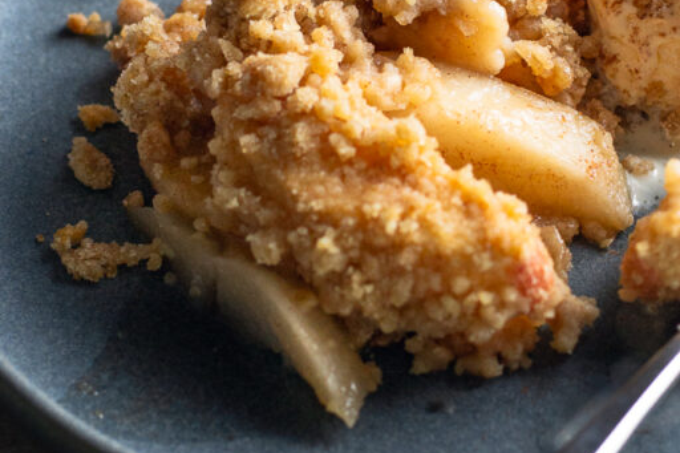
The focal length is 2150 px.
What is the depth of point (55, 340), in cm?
40.5
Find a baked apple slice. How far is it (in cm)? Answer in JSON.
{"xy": [268, 311], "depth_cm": 39.9}
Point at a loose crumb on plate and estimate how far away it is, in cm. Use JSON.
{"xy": [101, 253], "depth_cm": 41.8}
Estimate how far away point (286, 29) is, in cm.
40.6
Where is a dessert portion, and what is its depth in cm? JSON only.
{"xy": [506, 110], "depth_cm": 41.5}
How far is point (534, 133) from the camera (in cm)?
41.4
